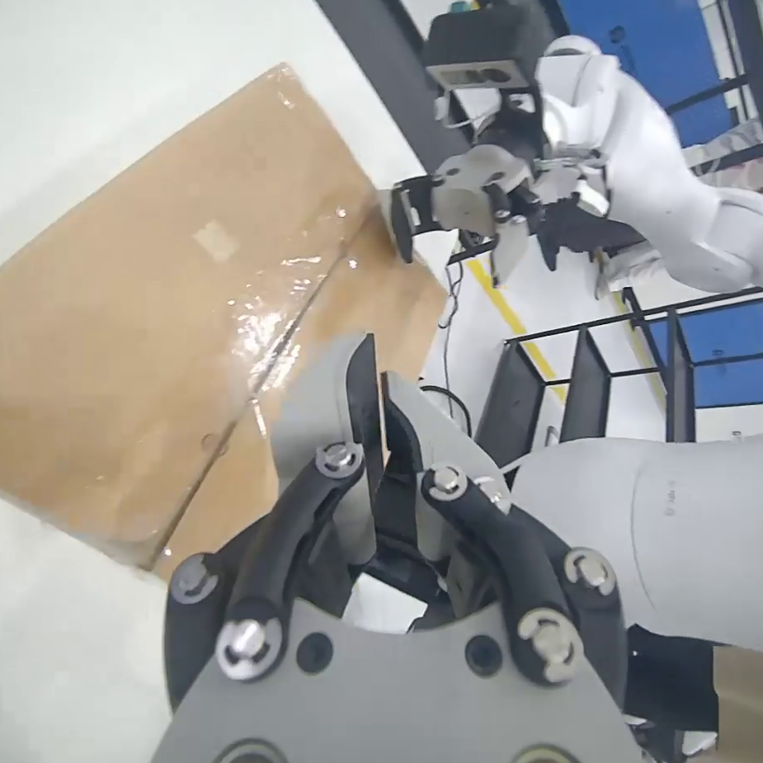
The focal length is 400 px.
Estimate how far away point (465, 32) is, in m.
0.222
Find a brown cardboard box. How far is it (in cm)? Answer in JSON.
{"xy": [85, 384], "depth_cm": 16.8}
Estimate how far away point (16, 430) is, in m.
0.149
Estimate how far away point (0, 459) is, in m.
0.144
